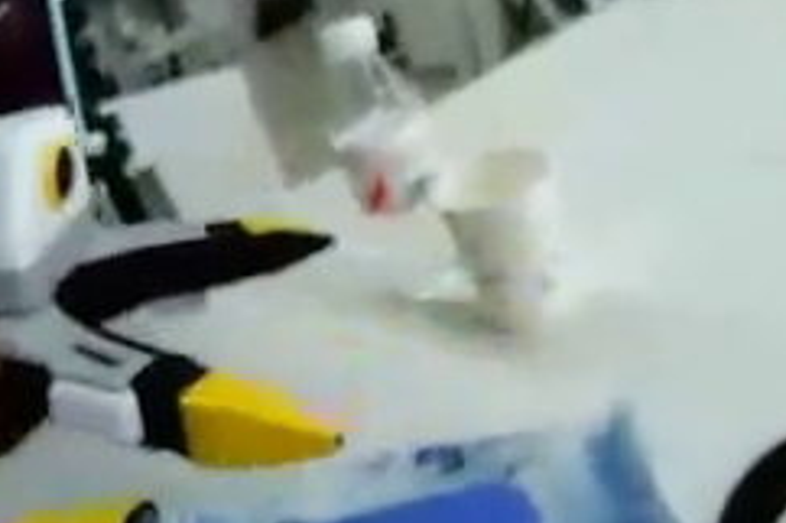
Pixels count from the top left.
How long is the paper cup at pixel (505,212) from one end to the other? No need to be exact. Roughly 0.09 m.
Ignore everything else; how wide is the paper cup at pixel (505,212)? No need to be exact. I'd put it at 0.05 m.
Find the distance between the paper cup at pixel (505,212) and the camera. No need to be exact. Roughly 0.34 m.
